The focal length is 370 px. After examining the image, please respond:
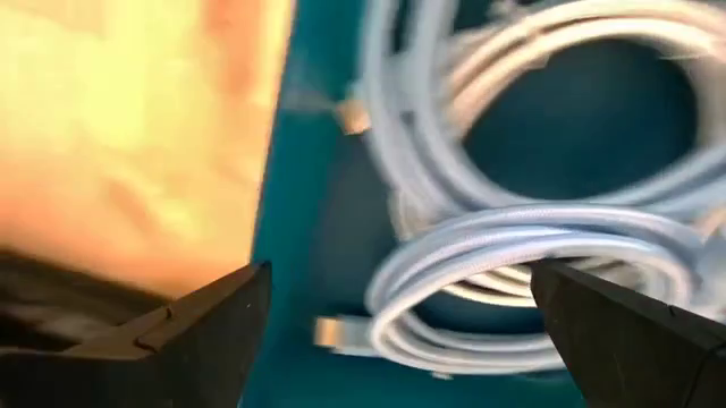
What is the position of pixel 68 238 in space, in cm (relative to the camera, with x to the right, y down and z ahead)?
(-17.5, 1.8, 21.3)

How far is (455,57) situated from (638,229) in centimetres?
8.9

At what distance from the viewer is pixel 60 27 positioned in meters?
0.152

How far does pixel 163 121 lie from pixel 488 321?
18.4 cm

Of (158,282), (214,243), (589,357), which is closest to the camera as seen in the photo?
(589,357)

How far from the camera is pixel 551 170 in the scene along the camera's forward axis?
144 mm

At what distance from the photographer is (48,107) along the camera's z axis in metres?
0.171

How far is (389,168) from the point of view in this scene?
134 millimetres

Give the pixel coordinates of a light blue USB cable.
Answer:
(499,244)

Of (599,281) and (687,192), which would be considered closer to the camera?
(599,281)

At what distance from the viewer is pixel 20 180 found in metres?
0.196

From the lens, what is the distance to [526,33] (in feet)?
0.378

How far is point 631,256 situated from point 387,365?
0.128m

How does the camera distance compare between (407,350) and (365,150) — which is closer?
(365,150)

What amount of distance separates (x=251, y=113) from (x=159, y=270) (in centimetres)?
12.0

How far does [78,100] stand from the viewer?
0.168 meters

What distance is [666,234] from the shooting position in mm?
129

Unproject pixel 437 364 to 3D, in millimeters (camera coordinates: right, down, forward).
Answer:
(36, 79, 183)
